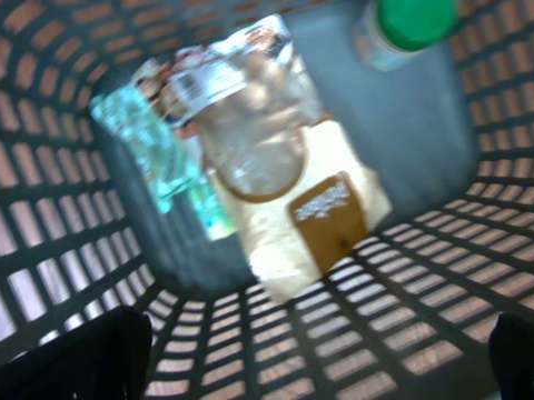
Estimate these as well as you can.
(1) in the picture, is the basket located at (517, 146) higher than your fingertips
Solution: yes
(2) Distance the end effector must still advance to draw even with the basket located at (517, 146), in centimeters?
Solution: 25.8
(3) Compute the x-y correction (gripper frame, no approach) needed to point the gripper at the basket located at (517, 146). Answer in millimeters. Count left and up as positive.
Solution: (-190, -30)
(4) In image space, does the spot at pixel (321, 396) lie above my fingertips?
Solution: no
